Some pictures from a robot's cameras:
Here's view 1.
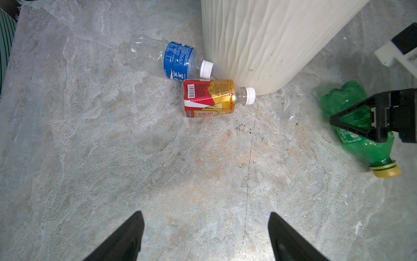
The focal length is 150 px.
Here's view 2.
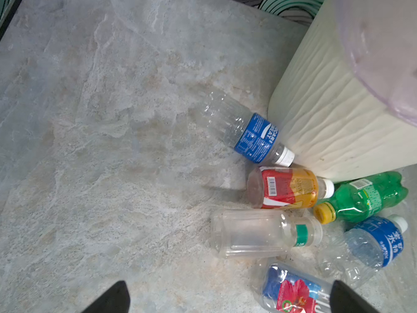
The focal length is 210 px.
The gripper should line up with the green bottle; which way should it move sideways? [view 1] right
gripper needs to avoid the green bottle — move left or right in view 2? left
